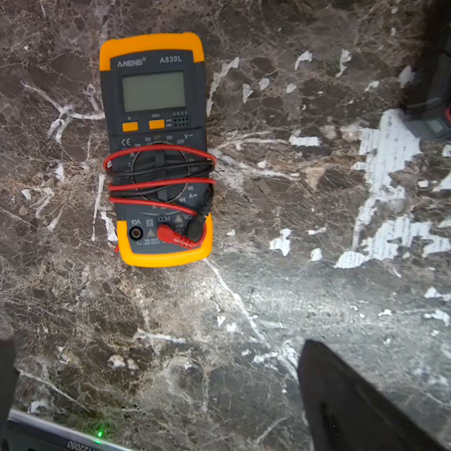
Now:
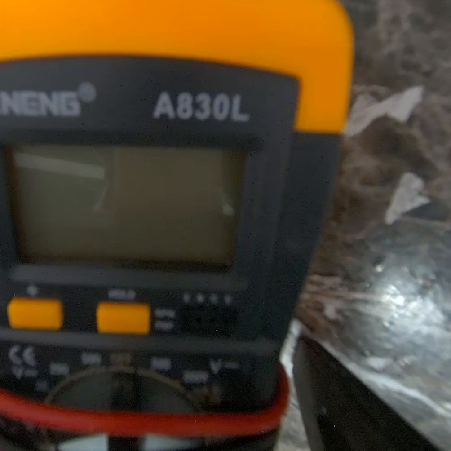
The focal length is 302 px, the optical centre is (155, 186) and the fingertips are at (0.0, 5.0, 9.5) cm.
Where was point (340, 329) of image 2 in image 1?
[244, 154]
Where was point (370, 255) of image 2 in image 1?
[243, 117]
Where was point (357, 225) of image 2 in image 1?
[235, 107]
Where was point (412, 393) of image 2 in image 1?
[279, 174]
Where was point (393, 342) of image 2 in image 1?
[262, 152]
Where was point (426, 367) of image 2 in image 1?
[277, 158]
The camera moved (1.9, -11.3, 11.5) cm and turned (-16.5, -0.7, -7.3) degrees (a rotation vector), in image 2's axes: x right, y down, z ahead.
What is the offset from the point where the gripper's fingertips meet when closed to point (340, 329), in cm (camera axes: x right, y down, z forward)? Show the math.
Match in image 1: (244, 154)
Lens distortion: small
Without the rotation = (244, 154) rotated by (16.5, 0.7, 7.3) degrees = (264, 74)
Disparity in y = 74 - 329 = -255 px
Pixels from centre = 74 - 186 = -112 px
Depth = (focal length * move down - pixels from centre * move ahead) / disparity = (302 * (-11.3) - (-112) * 11.5) / (-255) = (-3412.6 - (-1288)) / (-255) = -2124.6 / (-255) = 8.3 cm
Right of the camera: about 5.1 cm
Down from the camera: about 3.7 cm
Offset = (right, down, depth) - fingertips = (5.1, 3.7, 8.3) - (0.0, 5.0, 9.5) = (5.1, -1.3, -1.2) cm
Between the fingers? no
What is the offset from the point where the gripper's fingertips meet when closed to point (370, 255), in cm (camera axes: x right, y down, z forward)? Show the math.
Match in image 1: (243, 117)
Lens distortion: small
Without the rotation = (243, 117) rotated by (16.5, 0.7, 7.3) degrees = (272, 30)
Disparity in y = 30 - 255 = -225 px
Pixels from centre = 30 - 186 = -156 px
Depth = (focal length * move down - pixels from centre * move ahead) / disparity = (302 * (-11.3) - (-156) * 11.5) / (-225) = (-3412.6 - (-1794)) / (-225) = -1618.6 / (-225) = 7.2 cm
Right of the camera = (x - centre x) * depth / focal length = (370 - 155) * 7.2 / 302 = 5.1 cm
Down from the camera = (y - centre y) * depth / focal length = (255 - 186) * 7.2 / 302 = 1.6 cm
Offset = (right, down, depth) - fingertips = (5.1, 1.6, 7.2) - (0.0, 5.0, 9.5) = (5.1, -3.4, -2.3) cm
Between the fingers? no
